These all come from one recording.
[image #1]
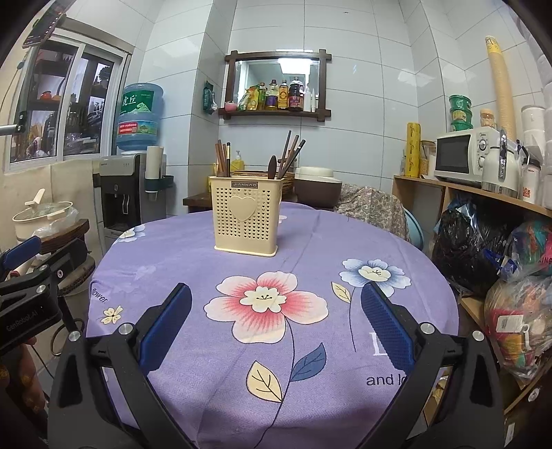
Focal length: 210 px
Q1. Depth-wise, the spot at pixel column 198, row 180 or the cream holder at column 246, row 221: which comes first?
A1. The cream holder at column 246, row 221, I think.

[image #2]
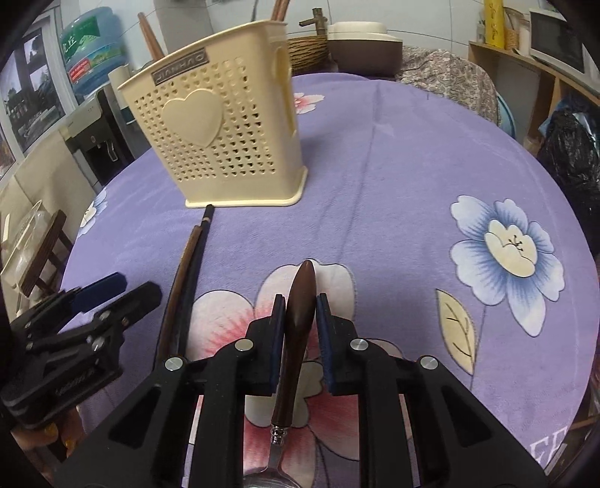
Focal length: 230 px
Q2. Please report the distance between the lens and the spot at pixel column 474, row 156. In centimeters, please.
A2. Estimated at 21.8 cm.

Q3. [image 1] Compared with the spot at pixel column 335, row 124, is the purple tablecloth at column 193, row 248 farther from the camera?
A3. no

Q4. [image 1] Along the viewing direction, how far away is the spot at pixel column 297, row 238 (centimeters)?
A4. The depth is 54.2 cm.

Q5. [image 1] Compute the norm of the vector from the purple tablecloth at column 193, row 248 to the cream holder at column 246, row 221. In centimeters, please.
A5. My estimate is 13.6 cm.

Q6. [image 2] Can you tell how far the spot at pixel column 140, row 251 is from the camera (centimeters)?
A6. That's 20.4 cm.

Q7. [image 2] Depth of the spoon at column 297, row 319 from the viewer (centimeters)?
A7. Roughly 11.2 cm.

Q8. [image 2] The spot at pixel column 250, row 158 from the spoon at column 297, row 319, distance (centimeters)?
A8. 12.9 cm or so.

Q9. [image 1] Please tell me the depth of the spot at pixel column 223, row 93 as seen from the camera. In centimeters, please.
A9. Close to 132.0 cm.

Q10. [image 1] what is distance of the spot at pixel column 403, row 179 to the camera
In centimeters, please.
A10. Its depth is about 119.4 cm.

